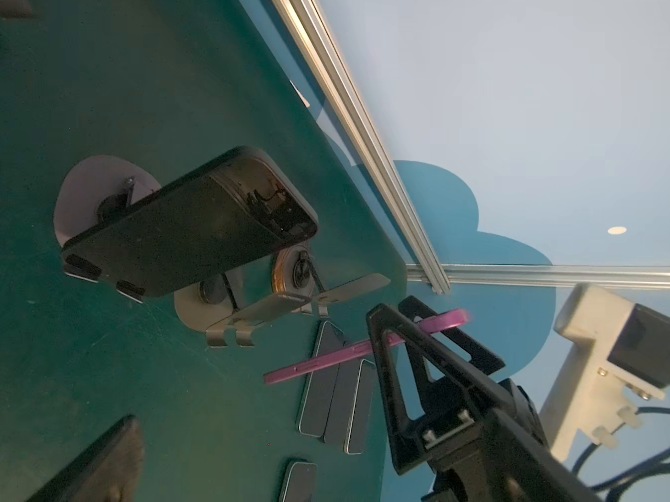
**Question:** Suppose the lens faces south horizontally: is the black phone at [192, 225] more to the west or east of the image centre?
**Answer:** East

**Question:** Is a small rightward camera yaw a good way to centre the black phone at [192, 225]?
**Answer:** No

